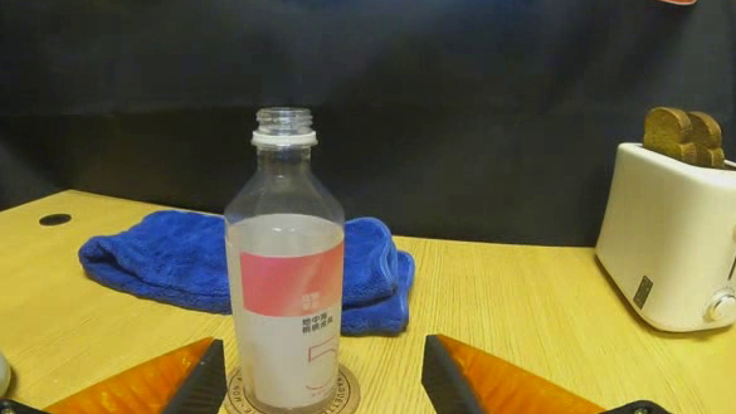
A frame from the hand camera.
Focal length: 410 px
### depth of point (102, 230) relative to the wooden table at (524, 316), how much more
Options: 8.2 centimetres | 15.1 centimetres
15.1 centimetres

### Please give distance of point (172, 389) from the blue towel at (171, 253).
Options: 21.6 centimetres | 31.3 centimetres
31.3 centimetres

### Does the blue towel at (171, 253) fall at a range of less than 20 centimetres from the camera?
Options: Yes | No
No

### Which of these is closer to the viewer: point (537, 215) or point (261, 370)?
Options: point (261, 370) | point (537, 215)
point (261, 370)

